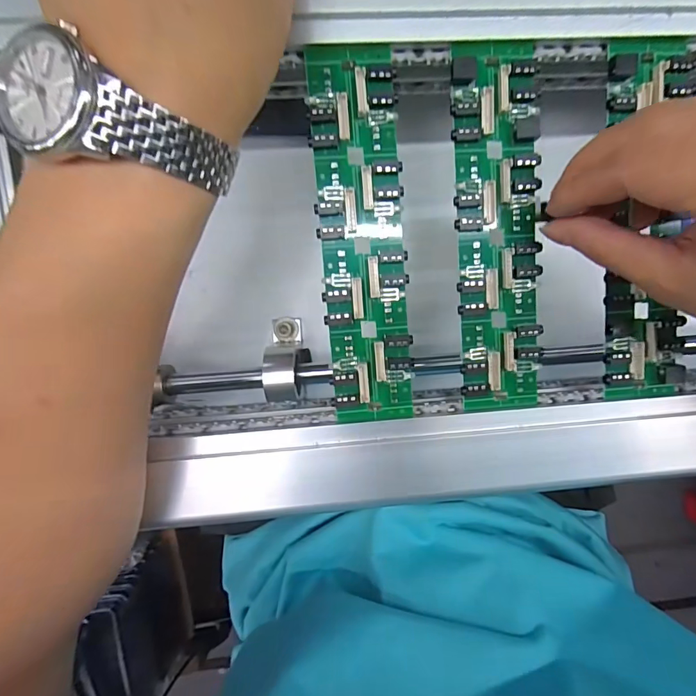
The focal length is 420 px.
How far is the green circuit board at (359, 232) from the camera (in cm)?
21.6
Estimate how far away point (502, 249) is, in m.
0.214
